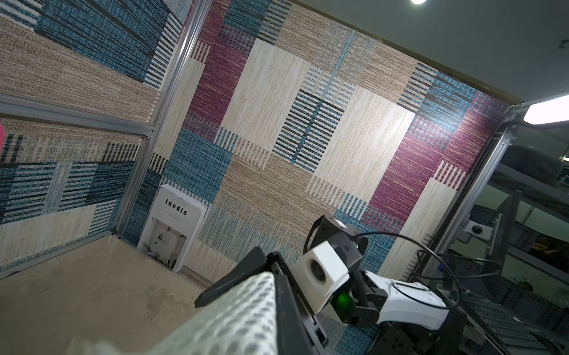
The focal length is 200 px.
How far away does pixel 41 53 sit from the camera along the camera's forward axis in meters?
0.376

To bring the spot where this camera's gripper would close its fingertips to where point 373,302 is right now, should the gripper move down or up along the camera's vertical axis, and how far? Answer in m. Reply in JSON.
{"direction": "down", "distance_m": 0.124}

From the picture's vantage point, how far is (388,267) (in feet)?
2.163

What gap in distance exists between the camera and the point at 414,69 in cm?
61.4

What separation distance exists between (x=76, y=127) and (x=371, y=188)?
0.838 meters

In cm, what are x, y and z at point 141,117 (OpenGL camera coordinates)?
(-44.3, 17.1, -66.1)

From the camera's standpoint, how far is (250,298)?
73 mm

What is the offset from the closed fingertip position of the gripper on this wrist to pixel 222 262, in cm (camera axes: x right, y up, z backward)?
(-19.3, -25.7, -63.0)

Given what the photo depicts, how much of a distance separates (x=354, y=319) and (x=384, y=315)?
0.314 feet

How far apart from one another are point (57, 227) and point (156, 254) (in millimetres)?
279

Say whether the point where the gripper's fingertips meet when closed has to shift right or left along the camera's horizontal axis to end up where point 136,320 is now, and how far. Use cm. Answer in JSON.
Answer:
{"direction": "left", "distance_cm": 34.5}

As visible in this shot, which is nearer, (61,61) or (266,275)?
(266,275)

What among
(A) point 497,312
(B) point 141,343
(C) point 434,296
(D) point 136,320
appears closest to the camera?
(C) point 434,296

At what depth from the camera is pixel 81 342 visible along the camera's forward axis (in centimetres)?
41.2

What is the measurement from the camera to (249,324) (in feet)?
0.201

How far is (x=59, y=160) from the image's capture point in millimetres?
487

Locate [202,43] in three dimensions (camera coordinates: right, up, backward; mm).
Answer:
(-246, 413, -681)

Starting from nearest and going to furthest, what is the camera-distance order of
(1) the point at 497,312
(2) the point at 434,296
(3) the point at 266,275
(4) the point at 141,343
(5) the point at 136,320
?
(3) the point at 266,275
(2) the point at 434,296
(4) the point at 141,343
(5) the point at 136,320
(1) the point at 497,312

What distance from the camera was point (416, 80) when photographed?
615mm

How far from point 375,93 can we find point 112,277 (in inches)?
36.91

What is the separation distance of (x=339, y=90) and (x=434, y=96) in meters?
0.287

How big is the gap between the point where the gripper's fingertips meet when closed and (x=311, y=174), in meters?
0.587

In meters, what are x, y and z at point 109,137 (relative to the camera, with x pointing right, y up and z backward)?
(-0.489, 0.096, -0.588)

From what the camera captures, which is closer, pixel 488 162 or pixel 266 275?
pixel 266 275

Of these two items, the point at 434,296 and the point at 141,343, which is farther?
the point at 141,343

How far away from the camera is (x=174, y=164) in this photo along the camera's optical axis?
72.2 cm

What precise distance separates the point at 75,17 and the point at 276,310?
0.616 meters
